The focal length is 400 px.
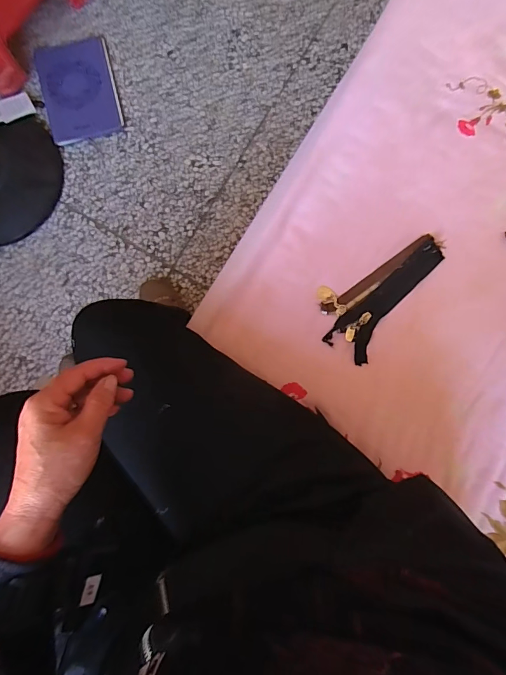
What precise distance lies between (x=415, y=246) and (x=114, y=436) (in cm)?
44.0

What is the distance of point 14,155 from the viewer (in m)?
0.991

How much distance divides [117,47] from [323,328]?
101.2 cm

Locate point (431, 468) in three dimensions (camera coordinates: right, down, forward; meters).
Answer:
(0.218, 0.160, 0.484)

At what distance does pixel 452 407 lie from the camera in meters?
0.490

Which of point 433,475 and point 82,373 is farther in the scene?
point 433,475

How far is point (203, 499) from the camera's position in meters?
0.396

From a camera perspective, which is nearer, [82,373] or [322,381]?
[82,373]

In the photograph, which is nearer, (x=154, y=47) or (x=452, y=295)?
(x=452, y=295)

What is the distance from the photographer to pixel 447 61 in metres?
0.520

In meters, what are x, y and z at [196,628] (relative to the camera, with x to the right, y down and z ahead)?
(-0.036, 0.185, 0.253)

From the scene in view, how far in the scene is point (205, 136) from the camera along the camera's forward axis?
100.8 centimetres

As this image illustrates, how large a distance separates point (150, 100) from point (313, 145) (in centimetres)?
69.3

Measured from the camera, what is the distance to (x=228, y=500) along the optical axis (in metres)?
0.380

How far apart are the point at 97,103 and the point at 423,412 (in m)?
1.055

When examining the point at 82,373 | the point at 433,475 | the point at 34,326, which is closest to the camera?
the point at 82,373

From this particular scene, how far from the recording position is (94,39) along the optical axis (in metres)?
1.057

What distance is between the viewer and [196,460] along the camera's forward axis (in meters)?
0.427

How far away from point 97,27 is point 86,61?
0.112 meters

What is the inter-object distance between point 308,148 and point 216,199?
503 mm

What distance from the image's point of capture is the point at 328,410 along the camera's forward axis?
1.666 ft

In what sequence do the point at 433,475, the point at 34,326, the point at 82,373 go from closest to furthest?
the point at 82,373, the point at 433,475, the point at 34,326

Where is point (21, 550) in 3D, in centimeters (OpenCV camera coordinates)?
(-16.2, 14.9, 27.9)
